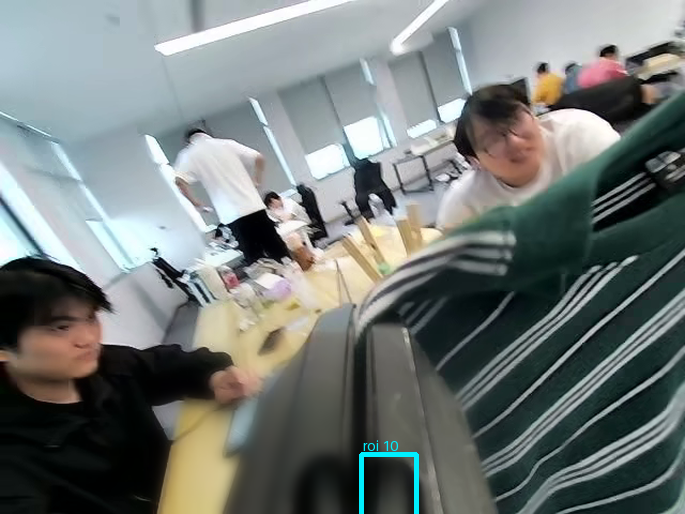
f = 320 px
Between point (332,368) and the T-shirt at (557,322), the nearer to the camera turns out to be point (332,368).
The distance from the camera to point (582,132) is 80.6 centimetres.
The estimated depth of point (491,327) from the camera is 9.4 centimetres.
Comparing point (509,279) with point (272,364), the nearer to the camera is point (509,279).
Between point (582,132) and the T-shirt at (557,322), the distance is 95.8 centimetres.
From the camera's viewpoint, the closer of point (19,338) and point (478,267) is point (478,267).
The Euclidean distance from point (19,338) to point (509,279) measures 75.1 centimetres.
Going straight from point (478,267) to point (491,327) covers 2.2 centimetres.
